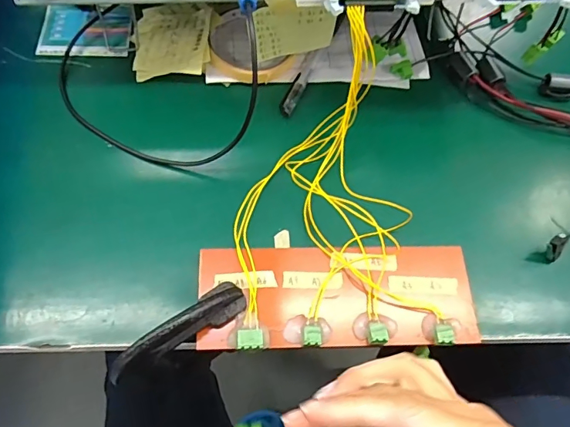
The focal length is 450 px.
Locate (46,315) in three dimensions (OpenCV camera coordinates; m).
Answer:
(-0.169, 0.072, 0.316)

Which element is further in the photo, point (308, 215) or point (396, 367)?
point (308, 215)

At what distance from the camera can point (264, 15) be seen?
1.141 feet

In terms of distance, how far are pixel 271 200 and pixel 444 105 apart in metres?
0.201

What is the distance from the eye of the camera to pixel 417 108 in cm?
44.6

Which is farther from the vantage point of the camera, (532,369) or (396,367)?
(532,369)

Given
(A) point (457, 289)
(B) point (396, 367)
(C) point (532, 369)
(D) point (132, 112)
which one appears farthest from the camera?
(C) point (532, 369)

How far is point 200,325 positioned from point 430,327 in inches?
6.23

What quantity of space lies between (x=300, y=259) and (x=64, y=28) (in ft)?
1.047

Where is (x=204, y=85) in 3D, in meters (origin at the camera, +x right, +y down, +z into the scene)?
(-0.073, -0.117, 0.409)

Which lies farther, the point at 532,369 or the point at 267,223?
the point at 532,369

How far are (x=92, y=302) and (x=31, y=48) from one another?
0.832ft

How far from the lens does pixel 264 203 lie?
14.56 inches

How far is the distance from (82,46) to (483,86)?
373 millimetres

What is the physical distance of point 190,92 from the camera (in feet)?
1.343

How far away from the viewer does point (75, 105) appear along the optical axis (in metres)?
0.393

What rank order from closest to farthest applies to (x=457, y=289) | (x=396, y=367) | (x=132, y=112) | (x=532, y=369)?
(x=396, y=367), (x=457, y=289), (x=132, y=112), (x=532, y=369)

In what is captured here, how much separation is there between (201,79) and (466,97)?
24.6 cm

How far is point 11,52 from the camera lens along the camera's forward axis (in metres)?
0.408

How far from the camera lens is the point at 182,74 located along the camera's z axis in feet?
1.319

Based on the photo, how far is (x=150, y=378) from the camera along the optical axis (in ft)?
1.514

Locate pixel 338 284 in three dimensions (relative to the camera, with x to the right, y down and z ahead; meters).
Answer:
(0.039, 0.051, 0.329)

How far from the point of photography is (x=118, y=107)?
401 millimetres
